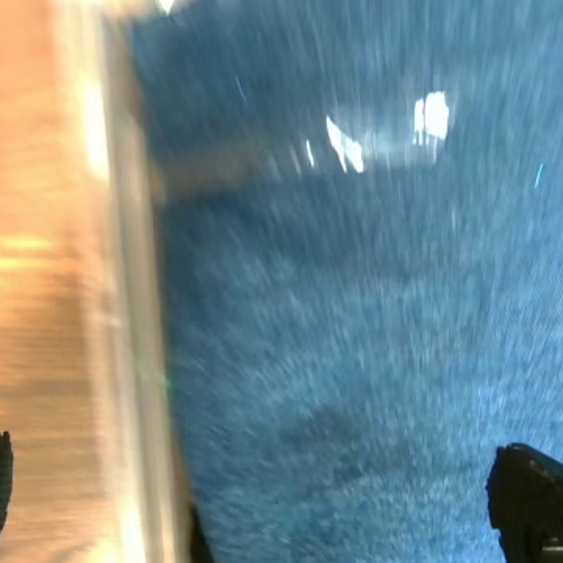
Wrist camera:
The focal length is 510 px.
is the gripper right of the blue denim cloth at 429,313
No.
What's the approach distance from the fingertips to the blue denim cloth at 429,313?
170 mm ahead.
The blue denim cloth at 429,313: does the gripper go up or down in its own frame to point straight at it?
It's down.
